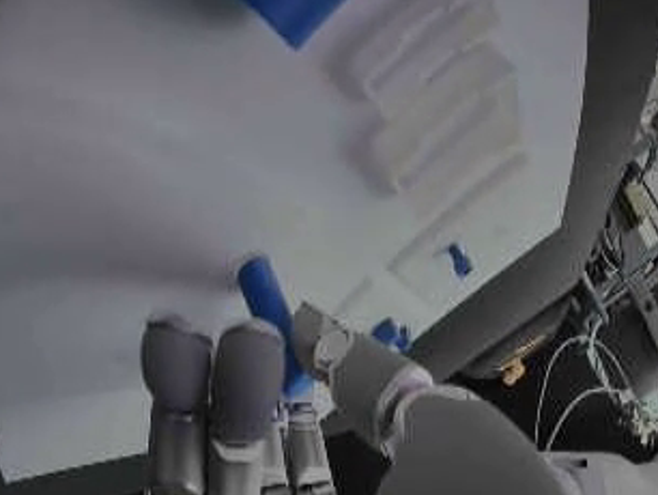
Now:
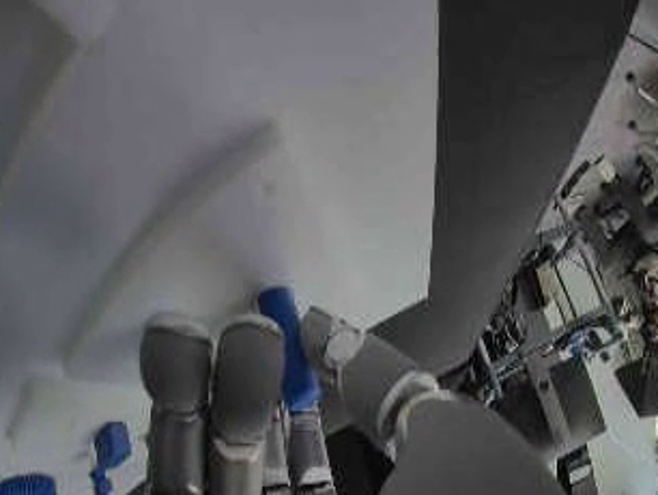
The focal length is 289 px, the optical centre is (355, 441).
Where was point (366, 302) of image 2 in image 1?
[530, 236]
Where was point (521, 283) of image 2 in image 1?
[612, 208]
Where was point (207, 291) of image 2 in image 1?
[473, 230]
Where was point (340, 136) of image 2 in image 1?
[543, 156]
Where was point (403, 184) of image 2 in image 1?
[560, 170]
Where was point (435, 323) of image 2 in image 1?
[561, 250]
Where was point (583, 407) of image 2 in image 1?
out of view
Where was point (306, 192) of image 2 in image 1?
[525, 180]
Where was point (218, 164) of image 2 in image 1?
[504, 171]
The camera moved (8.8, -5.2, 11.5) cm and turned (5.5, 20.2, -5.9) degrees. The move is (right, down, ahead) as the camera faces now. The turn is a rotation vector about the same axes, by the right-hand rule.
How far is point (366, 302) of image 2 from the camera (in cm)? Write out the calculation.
Same point in image 1: (530, 236)
Lens distortion: too large to triangulate
Depth ≈ 17.7 cm
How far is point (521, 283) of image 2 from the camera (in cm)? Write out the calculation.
Same point in image 1: (612, 208)
Lens distortion: too large to triangulate
Depth ≈ 112.5 cm
